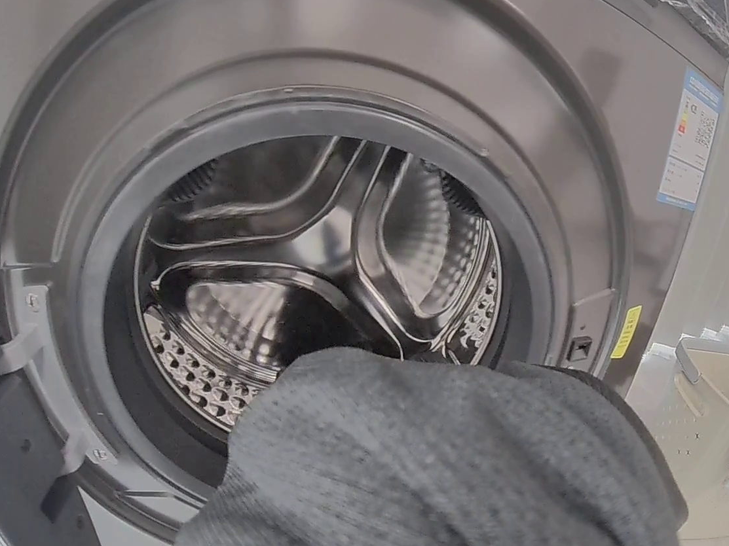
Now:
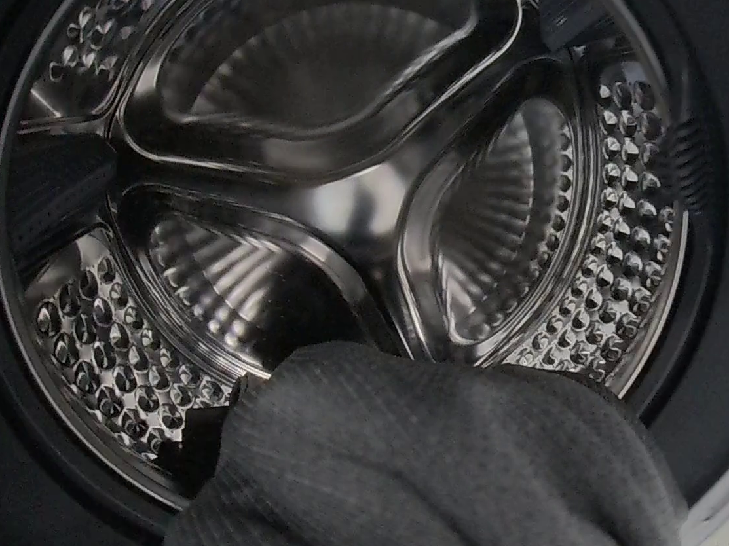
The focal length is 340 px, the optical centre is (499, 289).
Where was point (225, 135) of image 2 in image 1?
[220, 221]
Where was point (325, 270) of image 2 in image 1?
[315, 291]
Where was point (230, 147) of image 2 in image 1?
[226, 228]
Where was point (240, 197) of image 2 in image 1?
[241, 258]
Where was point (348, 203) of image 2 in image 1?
[319, 241]
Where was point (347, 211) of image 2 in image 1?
[320, 247]
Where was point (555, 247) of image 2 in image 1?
[475, 230]
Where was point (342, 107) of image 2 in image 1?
[294, 181]
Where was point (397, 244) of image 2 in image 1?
[356, 260]
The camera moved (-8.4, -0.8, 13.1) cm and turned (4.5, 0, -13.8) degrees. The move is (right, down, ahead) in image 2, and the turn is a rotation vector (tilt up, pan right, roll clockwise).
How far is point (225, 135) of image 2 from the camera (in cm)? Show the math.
Same point in image 1: (220, 221)
Lens distortion: too large to triangulate
Estimated depth ~ 21.8 cm
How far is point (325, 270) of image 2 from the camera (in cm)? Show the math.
Same point in image 1: (315, 291)
Lens distortion: too large to triangulate
Estimated depth ~ 29.1 cm
